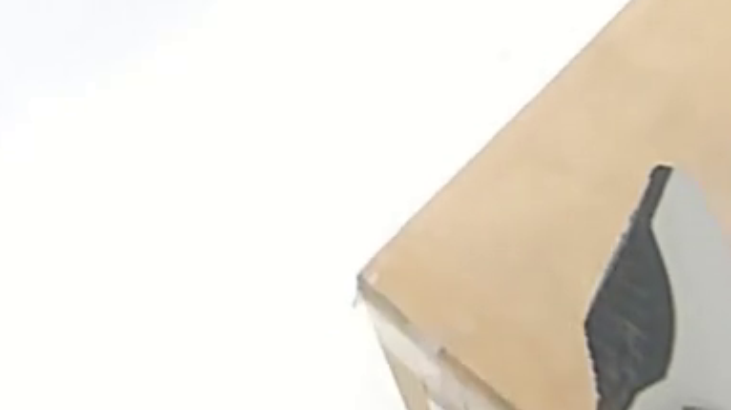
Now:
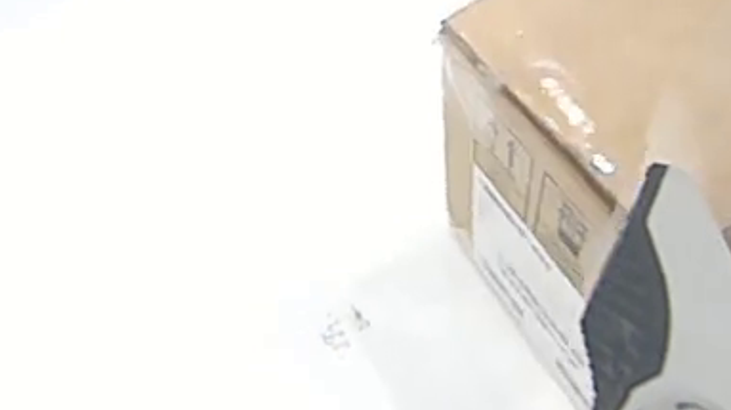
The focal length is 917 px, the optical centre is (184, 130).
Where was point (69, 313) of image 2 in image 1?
out of view
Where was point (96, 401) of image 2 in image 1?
out of view
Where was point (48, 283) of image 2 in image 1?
out of view
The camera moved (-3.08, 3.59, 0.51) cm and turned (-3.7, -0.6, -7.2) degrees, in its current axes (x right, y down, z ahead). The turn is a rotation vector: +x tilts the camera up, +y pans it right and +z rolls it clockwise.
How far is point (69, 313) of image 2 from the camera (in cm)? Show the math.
In image 1: out of view, so can't triangulate
Depth by eye ≈ 48.1 cm
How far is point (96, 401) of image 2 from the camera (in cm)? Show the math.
In image 1: out of view, so can't triangulate
Depth by eye ≈ 45.3 cm
